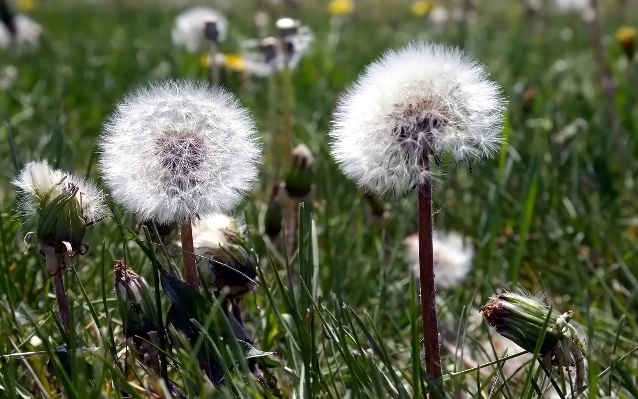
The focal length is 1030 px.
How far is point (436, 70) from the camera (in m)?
0.256
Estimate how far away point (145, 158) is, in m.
0.272
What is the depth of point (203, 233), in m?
0.290
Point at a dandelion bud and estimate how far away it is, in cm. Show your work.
Location: (57, 207)
Endpoints: (27, 164), (83, 249)
Apparent span = sqrt((83 - 27)^2 + (249 - 164)^2) = 102 px
Physical span: about 2.5 cm
Depth = focal length * physical span / apparent span = 1030 * 2.5 / 102 = 25.2 cm
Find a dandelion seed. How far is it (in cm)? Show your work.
Location: (415, 116)
Endpoints: (332, 153), (494, 83)
Apparent span = sqrt((494 - 332)^2 + (153 - 83)^2) = 176 px
Physical span: about 4.4 cm
Depth = focal length * physical span / apparent span = 1030 * 4.4 / 176 = 25.8 cm
